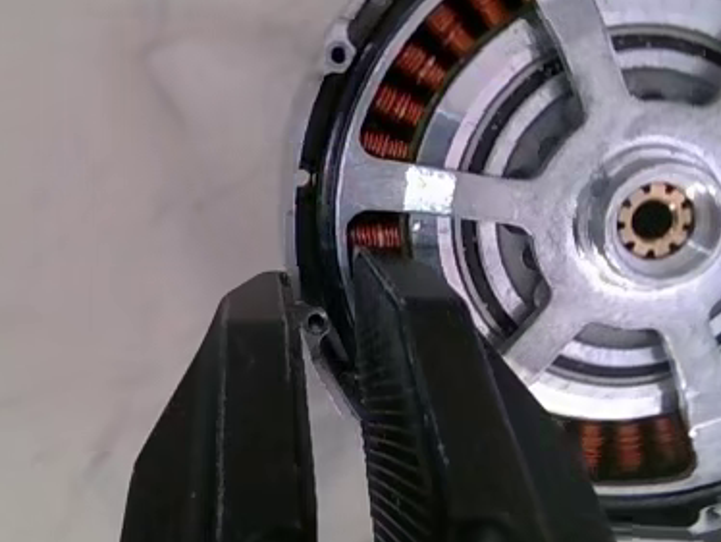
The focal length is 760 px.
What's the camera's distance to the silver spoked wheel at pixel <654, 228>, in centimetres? Estimated at 11.0 centimetres.
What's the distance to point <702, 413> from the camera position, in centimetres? It's 11.6 centimetres away.
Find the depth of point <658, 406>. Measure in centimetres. Roughly 11.9 centimetres from the viewpoint.
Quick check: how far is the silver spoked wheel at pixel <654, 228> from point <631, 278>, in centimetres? About 0.8 centimetres, straight-line.
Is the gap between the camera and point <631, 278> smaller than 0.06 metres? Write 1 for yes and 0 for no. 0
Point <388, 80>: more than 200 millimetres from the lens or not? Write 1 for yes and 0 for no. 0
